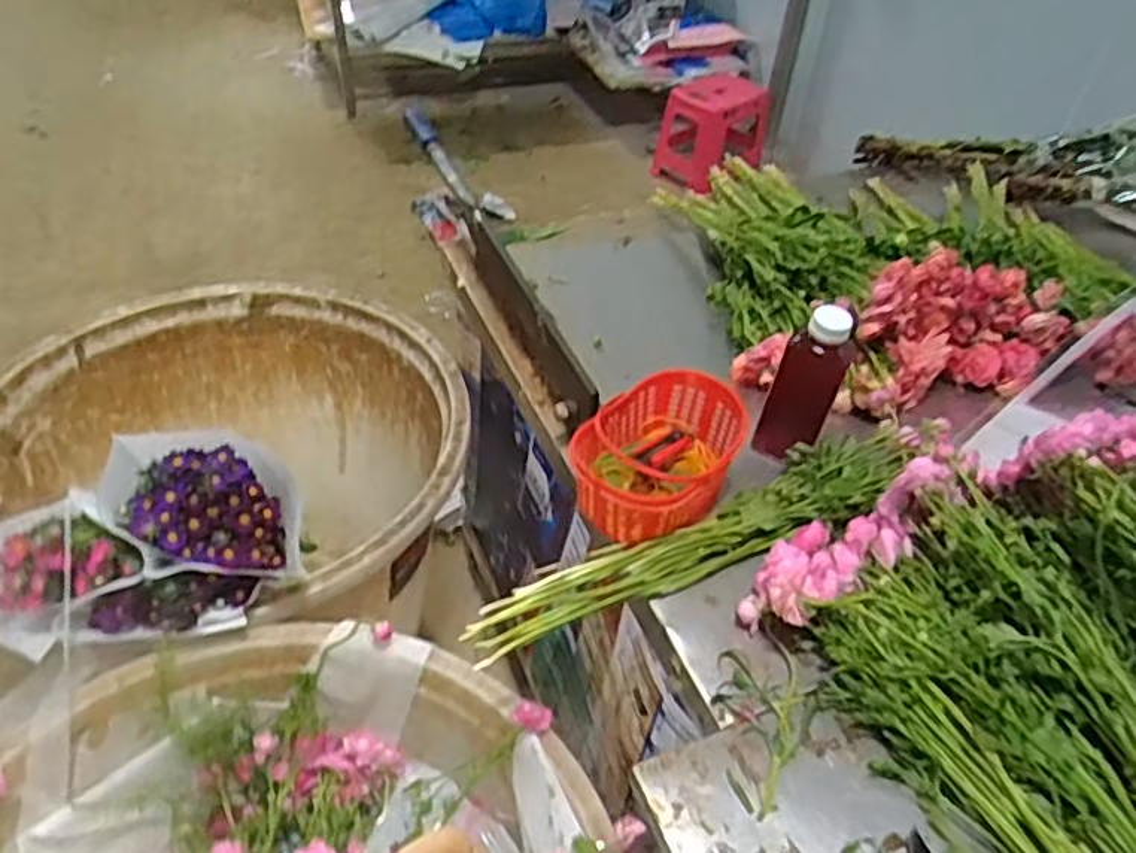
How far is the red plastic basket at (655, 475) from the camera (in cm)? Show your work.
Edge pixels: (568, 441), (746, 441)
Real size ≈ 18.7 cm
Size in the image = 746 − 568 = 178 px
Focal length ≈ 840 px
Distance = focal length × real size / size in the image = 840 × 18.7 / 178 = 88.2 cm
